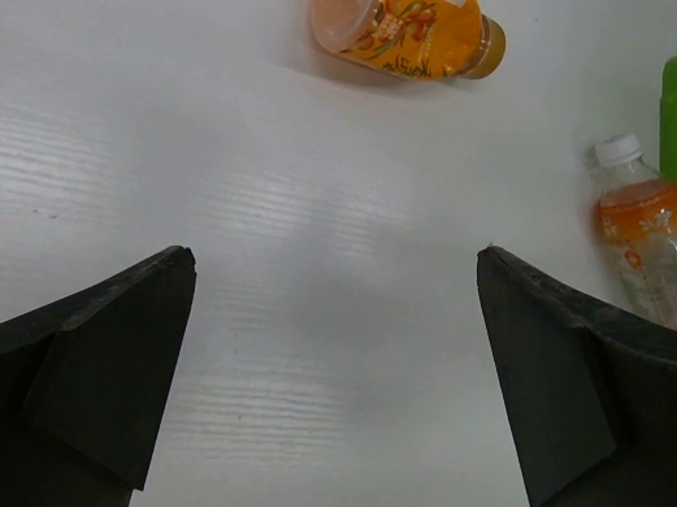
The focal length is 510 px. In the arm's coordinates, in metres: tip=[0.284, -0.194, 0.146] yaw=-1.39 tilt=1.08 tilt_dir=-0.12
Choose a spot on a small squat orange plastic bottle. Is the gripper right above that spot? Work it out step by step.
Small squat orange plastic bottle: at (394, 12)
Spot straight below the gripper: (223, 258)
Offset right in the picture ≈ 0.063 m
Offset up in the picture ≈ 0.119 m
Picture right, in the arm's axes = (cos(yaw), sin(yaw)) = (cos(-1.39), sin(-1.39)) = (0.180, -0.984)
Picture up, in the arm's axes = (-sin(yaw), cos(yaw)) = (0.984, 0.180)
Move = offset right * picture right + offset up * picture up = 0.063 * (0.180, -0.984) + 0.119 * (0.984, 0.180) = (0.128, -0.041) m
Target = tip + move = (0.284, -0.194) + (0.128, -0.041) = (0.412, -0.235) m
Distance to move = sqrt(0.128^2 + (-0.041)^2) = 0.134 m
Lined up (within 0.02 m)? 0.134 >= 0.02, so no
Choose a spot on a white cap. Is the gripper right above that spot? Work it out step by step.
White cap: at (616, 150)
Spot straight below the gripper: (223, 258)
Offset right in the picture ≈ 0.278 m
Offset up in the picture ≈ 0.076 m
Picture right, in the arm's axes = (cos(yaw), sin(yaw)) = (cos(-1.39), sin(-1.39)) = (0.180, -0.984)
Picture up, in the arm's axes = (-sin(yaw), cos(yaw)) = (0.984, 0.180)
Move = offset right * picture right + offset up * picture up = 0.278 * (0.180, -0.984) + 0.076 * (0.984, 0.180) = (0.125, -0.260) m
Target = tip + move = (0.284, -0.194) + (0.125, -0.260) = (0.409, -0.454) m
Distance to move = sqrt(0.125^2 + (-0.260)^2) = 0.288 m
Lined up (within 0.02 m)? 0.288 >= 0.02, so no
